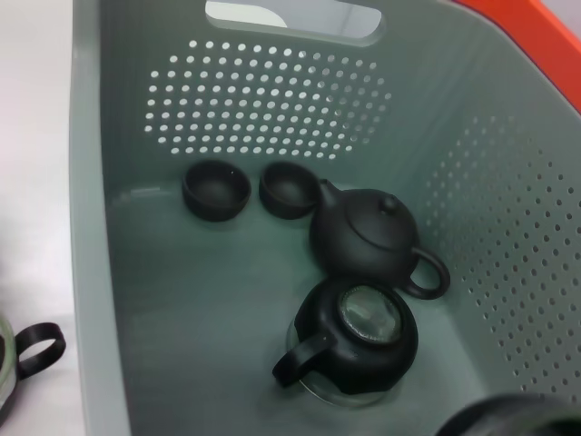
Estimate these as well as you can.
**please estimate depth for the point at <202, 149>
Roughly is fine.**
40 cm

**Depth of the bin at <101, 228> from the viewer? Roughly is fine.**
18 cm

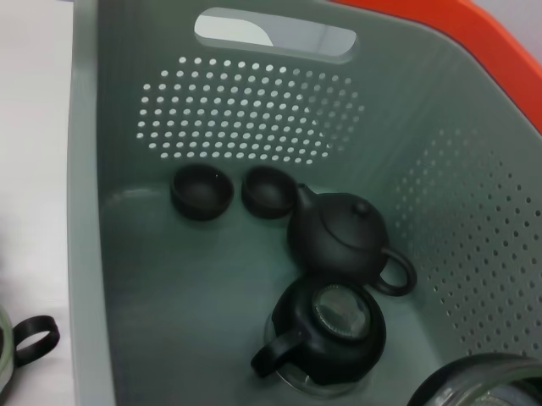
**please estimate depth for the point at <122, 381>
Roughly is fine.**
31 cm

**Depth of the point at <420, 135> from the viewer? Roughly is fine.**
40 cm

